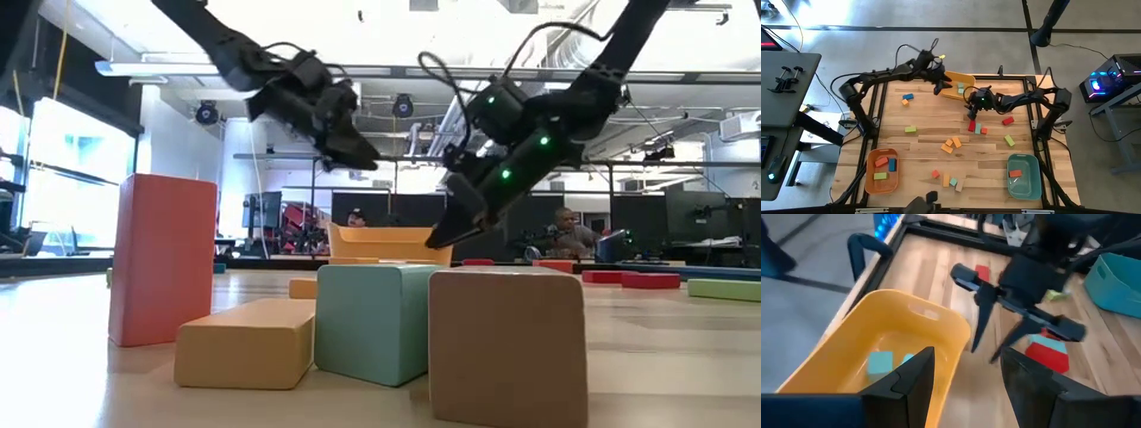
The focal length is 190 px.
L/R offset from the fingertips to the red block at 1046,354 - 14.0cm to the right
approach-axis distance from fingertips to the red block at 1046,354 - 17.6cm
